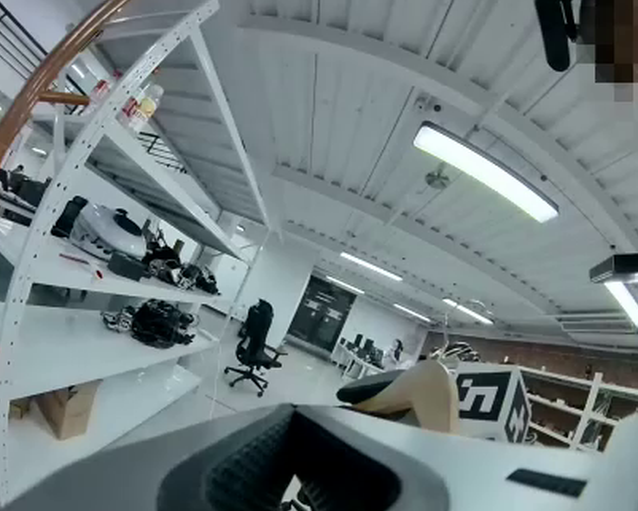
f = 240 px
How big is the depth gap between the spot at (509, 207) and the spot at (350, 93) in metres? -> The gap is 0.3 m.
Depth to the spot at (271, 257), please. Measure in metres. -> Looks like 5.6 m.
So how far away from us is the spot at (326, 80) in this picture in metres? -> It's roughly 1.7 m from the lens.
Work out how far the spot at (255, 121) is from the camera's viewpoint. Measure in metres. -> Roughly 2.5 m.
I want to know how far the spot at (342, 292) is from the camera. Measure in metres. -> Depth: 5.5 m.
